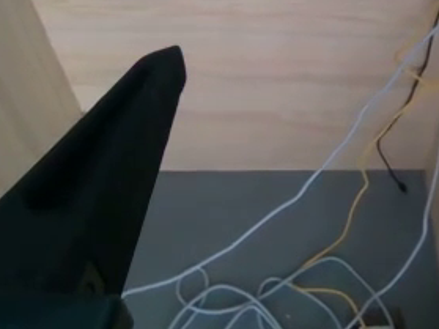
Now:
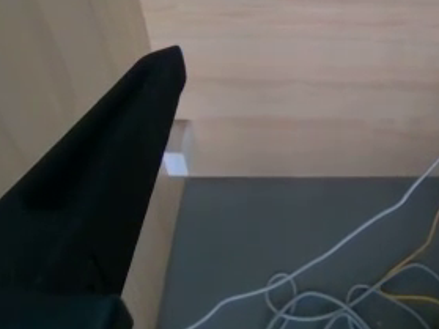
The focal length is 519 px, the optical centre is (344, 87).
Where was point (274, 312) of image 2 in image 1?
[183, 304]
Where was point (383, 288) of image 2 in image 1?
[294, 281]
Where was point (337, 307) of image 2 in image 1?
[246, 300]
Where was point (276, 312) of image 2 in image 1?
[184, 304]
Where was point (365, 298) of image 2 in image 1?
[276, 291]
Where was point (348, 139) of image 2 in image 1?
[265, 131]
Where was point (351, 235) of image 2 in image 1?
[269, 227]
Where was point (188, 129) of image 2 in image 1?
hidden
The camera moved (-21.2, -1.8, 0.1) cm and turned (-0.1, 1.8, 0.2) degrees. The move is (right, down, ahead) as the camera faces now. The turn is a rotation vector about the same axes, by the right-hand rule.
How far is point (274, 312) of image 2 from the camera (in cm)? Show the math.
In image 1: (183, 304)
Lens distortion: small
With the camera's turn undone = (183, 304) rotated by (0.1, -1.8, -0.2) degrees = (166, 306)
Disparity in x = 166 − 274 = -108 px
Pixels from centre = 166 − 344 = -178 px
Depth = (focal length × move right − pixels from centre × move ahead) / disparity = (519 × (-21.2) − (-178) × 0.1) / (-108) = (-11002.8 − (-17.8)) / (-108) = -10985 / (-108) = 101.7 cm
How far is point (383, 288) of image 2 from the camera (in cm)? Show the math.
In image 1: (294, 281)
Lens distortion: small
With the camera's turn undone = (294, 281) rotated by (0.1, -1.8, -0.2) degrees = (278, 281)
Disparity in x = 278 − 383 = -105 px
Pixels from centre = 278 − 344 = -66 px
Depth = (focal length × move right − pixels from centre × move ahead) / disparity = (519 × (-21.2) − (-66) × 0.1) / (-105) = (-11002.8 − (-6.6)) / (-105) = -10996.2 / (-105) = 104.7 cm
